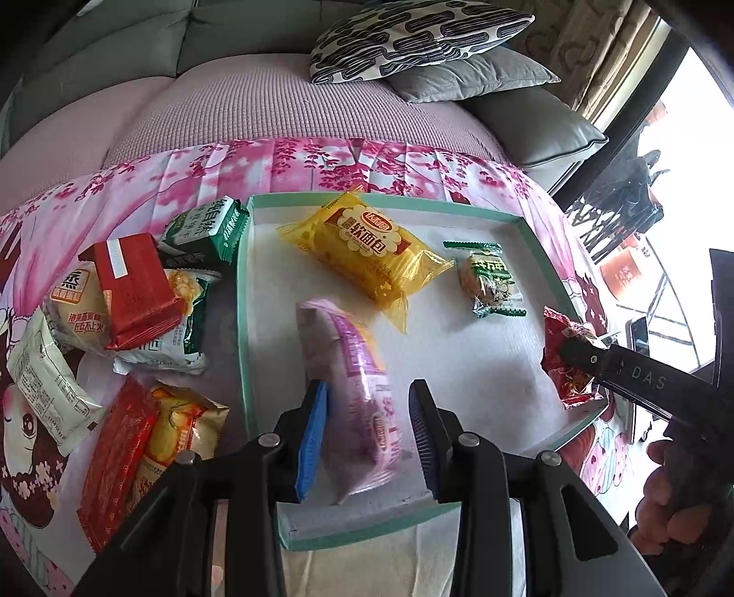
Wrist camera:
(1) Find the real distance, not the image one, between the surface at <202, 379> and the surface at <559, 328>.
Options: 36.5 cm | 24.8 cm
Solution: 24.8 cm
(2) Let me know the depth of the surface at <584, 223>.
Options: 193.9 cm | 106.7 cm | 352.3 cm
Solution: 106.7 cm
(3) Camera distance of the surface at <361, 503>?
Options: 5.4 cm | 22.9 cm | 8.7 cm | 14.1 cm
Solution: 14.1 cm
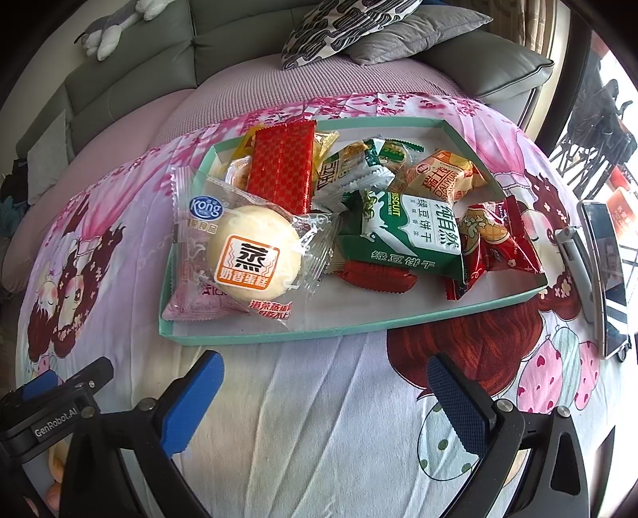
(4) Find the real distance, not the image one, between the surface at <333, 369> and the surface at <406, 463>.
Options: 38.7 cm | 8.3 cm | 17.9 cm | 3.8 cm
Solution: 8.3 cm
(5) Let me know the depth of the surface at <166, 341>.
Options: 17.2 cm | 71.6 cm | 8.4 cm | 35.0 cm
Solution: 17.2 cm
(6) Camera distance of the surface at <434, 216>?
Options: 35.6 cm | 13.5 cm | 8.3 cm | 22.0 cm
Solution: 13.5 cm
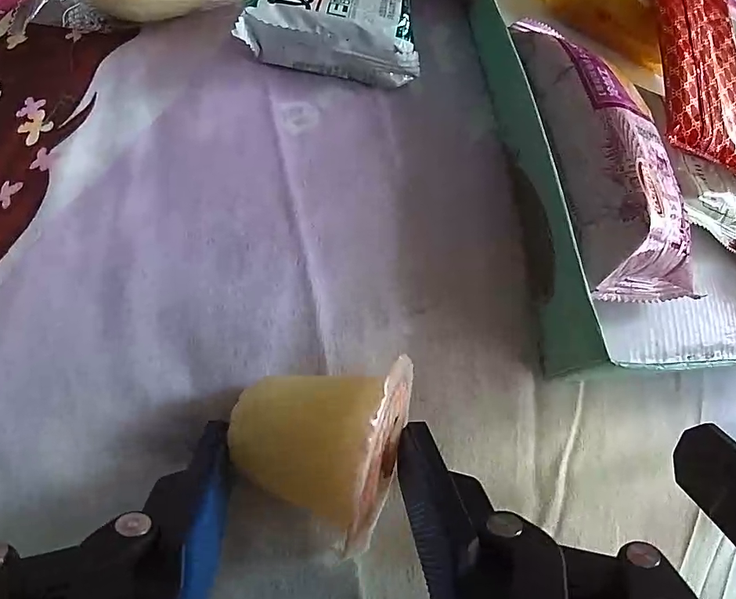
(7) Find the real distance, not the image one, between the surface at <173, 466> and the surface at <548, 539>.
Options: 4.2 cm | 9.1 cm
Solution: 9.1 cm
(8) Let me know the depth of the surface at <491, 487>.
Options: 12.8 cm | 30.6 cm | 8.3 cm | 19.8 cm
Solution: 12.8 cm
(9) Camera distance of the surface at <61, 416>?
Options: 6.2 cm | 10.8 cm | 18.7 cm
Solution: 10.8 cm
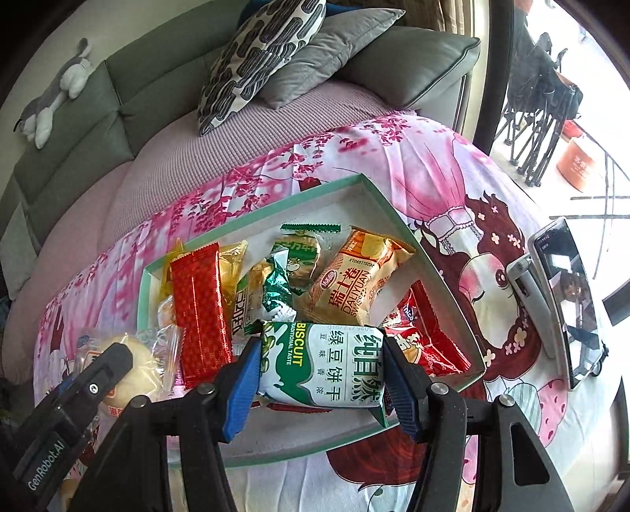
(10) Find the real distance, not the image one, between the surface at <379, 289> and the surface at <337, 375>.
Options: 17.7 cm | 11.0 cm
Solution: 11.0 cm
(11) Let me know the depth of the surface at <379, 289>.
Options: 6.8 cm | 11.7 cm | 4.0 cm | 19.9 cm
Solution: 19.9 cm
(12) Camera distance of the surface at <447, 269>?
Options: 20.8 cm | 31.8 cm
Solution: 20.8 cm
